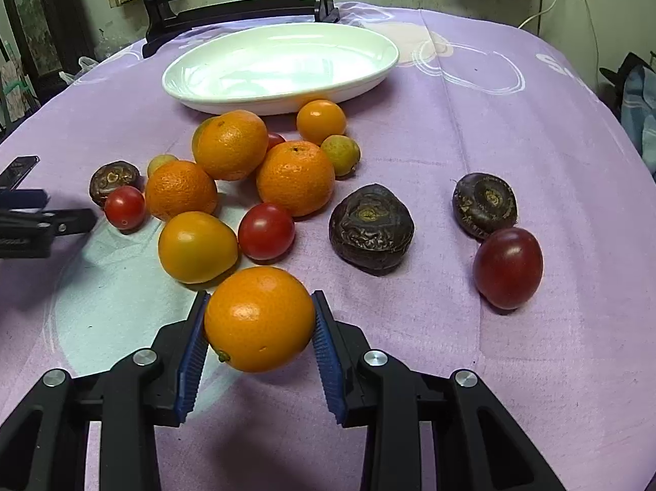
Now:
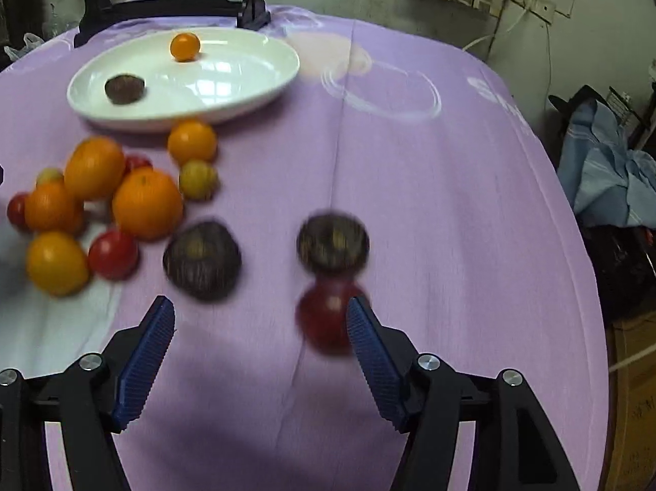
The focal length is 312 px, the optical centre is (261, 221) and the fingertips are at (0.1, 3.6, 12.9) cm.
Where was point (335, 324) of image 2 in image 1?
[520, 273]
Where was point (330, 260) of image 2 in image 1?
[490, 217]
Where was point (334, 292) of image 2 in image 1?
[512, 242]
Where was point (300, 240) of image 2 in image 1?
[458, 201]
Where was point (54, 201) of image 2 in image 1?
[187, 180]
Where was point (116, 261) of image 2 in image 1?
[276, 236]
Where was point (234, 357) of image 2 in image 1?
[419, 325]
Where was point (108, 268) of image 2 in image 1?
[265, 245]
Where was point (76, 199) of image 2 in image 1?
[210, 178]
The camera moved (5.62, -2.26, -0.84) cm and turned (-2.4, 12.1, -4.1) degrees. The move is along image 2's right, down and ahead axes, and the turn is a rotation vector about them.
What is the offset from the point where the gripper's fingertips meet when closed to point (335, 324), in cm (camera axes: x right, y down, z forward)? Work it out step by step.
Same point in image 1: (520, 273)
Lens distortion: too large to triangulate
Depth ≈ 13.2 cm
Right of the camera ≈ 3.3 cm
Down from the camera ≈ 4.7 cm
Offset = (right, down, depth) − fingertips = (3.3, 4.7, 13.2) − (0.1, 3.6, 12.9) = (3.2, 1.1, 0.3) cm
Would the fingertips close on that exact spot? maybe
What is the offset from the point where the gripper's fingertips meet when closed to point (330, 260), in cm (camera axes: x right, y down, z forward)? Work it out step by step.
Same point in image 1: (490, 217)
Lens distortion: too large to triangulate
Depth ≈ 17.0 cm
Right of the camera = (x − centre x) × depth ÷ focal length = (330 − 261) × 17.0 ÷ 312 = 3.8 cm
Down from the camera = (y − centre y) × depth ÷ focal length = (260 − 221) × 17.0 ÷ 312 = 2.1 cm
Offset = (right, down, depth) − fingertips = (3.8, 2.1, 17.0) − (0.1, 3.6, 12.9) = (3.7, -1.5, 4.1) cm
Would the fingertips close on that exact spot? no
